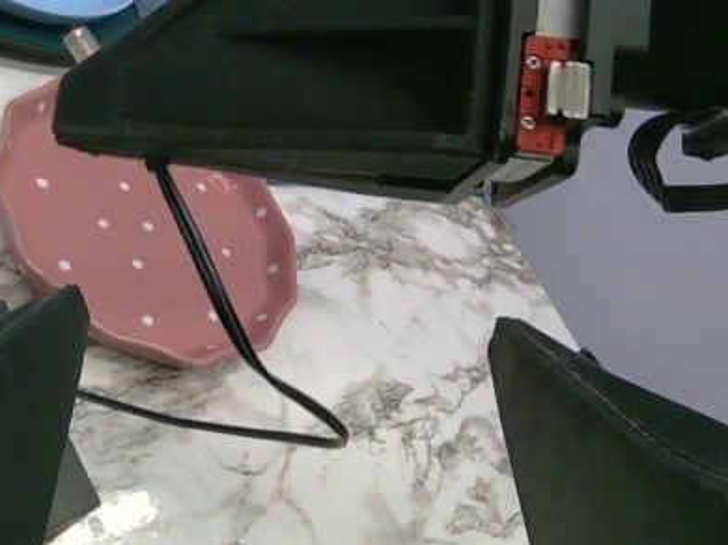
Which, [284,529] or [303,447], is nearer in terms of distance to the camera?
[284,529]

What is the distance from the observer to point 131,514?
328 mm

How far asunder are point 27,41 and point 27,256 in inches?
6.24

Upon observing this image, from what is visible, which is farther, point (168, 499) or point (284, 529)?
point (284, 529)

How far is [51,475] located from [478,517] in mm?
410

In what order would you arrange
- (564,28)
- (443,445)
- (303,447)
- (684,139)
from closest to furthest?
(564,28) → (684,139) → (303,447) → (443,445)

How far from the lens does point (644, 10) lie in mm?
117

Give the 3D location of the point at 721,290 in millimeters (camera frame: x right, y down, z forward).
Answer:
(337, 16, 711)

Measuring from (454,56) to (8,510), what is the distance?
0.353ft

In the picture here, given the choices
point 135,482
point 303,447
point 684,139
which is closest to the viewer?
point 684,139

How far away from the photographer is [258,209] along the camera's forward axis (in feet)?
1.598

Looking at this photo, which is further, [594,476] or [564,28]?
[564,28]

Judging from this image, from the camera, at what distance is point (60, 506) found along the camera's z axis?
280 millimetres

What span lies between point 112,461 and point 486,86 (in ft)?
0.914

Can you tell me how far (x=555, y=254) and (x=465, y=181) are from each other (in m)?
0.682

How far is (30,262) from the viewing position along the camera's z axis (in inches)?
13.08

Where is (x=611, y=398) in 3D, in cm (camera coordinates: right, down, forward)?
(3.4, 1.7, 10.2)

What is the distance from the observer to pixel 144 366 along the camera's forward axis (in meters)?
0.375

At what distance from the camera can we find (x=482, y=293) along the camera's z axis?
676 mm

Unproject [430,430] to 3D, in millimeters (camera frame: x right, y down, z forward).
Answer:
(45, 109, 514)

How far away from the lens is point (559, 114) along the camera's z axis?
118 millimetres

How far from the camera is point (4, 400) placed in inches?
4.34

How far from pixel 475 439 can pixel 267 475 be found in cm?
19.9
